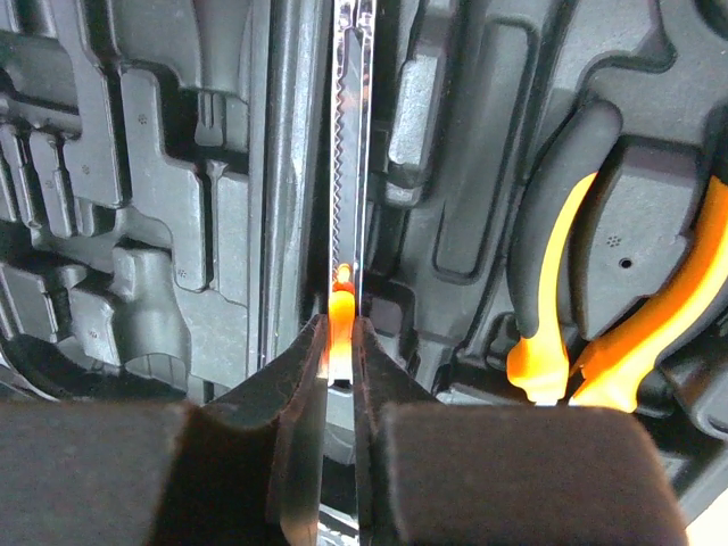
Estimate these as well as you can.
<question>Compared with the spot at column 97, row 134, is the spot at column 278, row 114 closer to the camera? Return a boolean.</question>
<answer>True</answer>
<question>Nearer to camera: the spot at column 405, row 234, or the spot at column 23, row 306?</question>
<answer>The spot at column 405, row 234.</answer>
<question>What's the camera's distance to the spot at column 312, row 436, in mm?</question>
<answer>About 108mm.</answer>
